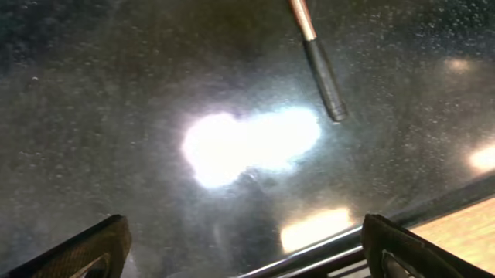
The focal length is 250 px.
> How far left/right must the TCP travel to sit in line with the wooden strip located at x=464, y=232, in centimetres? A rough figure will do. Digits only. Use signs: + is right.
+25
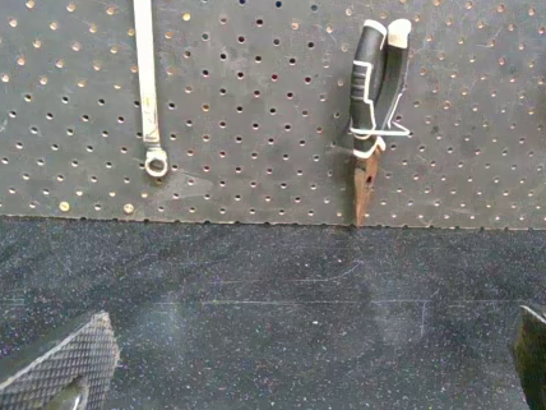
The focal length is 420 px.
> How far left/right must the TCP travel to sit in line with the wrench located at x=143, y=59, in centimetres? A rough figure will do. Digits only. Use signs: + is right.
-13
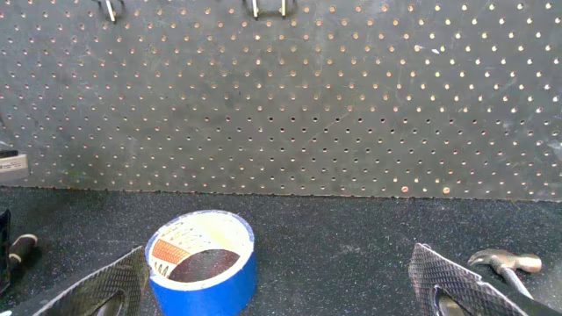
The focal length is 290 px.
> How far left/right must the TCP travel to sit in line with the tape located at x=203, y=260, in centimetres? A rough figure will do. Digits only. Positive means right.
-8
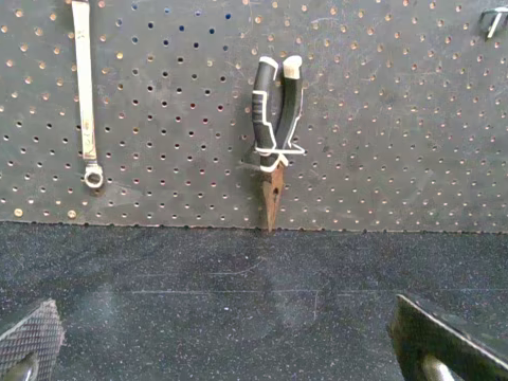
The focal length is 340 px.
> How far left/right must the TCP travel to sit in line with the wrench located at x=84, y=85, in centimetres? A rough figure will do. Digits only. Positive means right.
-13
